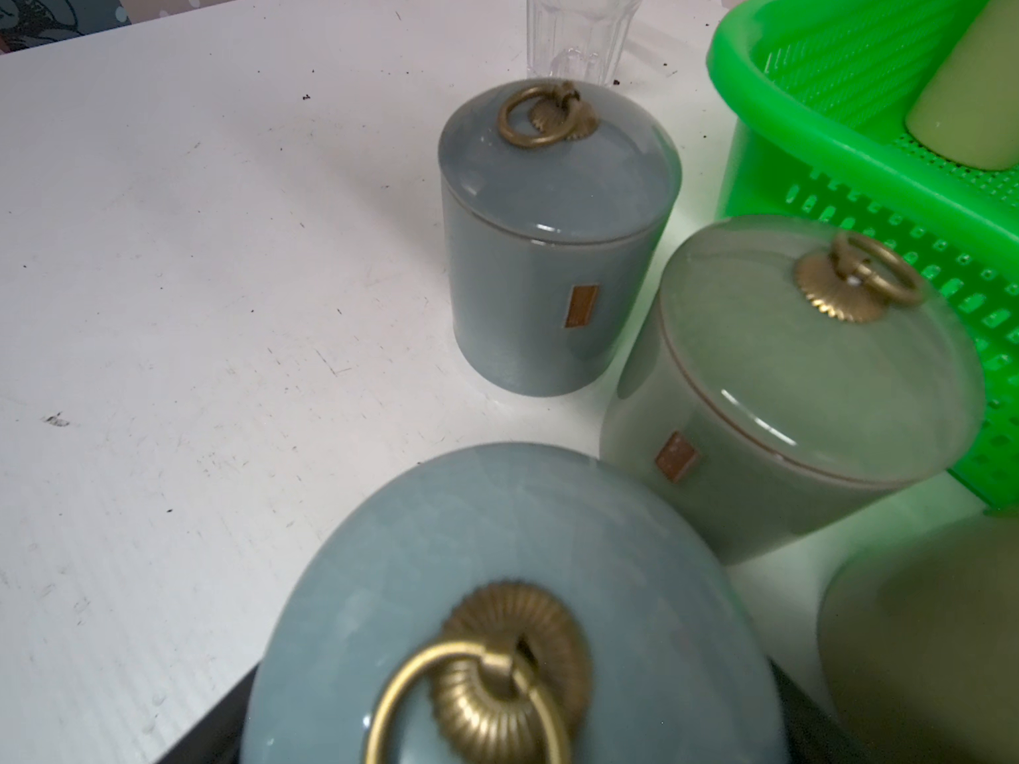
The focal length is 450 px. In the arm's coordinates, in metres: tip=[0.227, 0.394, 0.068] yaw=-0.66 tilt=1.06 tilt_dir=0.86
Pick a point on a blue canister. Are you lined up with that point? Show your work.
Blue canister: pixel (493, 582)
Going straight down, the gripper lands at: (513, 644)
Offset right in the image ≈ -0.007 m
Offset up in the image ≈ 0.002 m
Image right, in the arm's axes = (cos(yaw), sin(yaw)) = (cos(-0.66), sin(-0.66)) = (0.790, -0.613)
Image up, in the arm's axes = (-sin(yaw), cos(yaw)) = (0.613, 0.790)
Move = offset right * image right + offset up * image up = -0.007 * (0.790, -0.613) + 0.002 * (0.613, 0.790) = (-0.004, 0.006) m
Goal = tip + move = (0.227, 0.394) + (-0.004, 0.006) = (0.223, 0.400) m
Distance to move = sqrt((-0.004)^2 + 0.006^2) = 0.007 m
Lined up (within 0.02 m)? 0.007 < 0.02, so yes
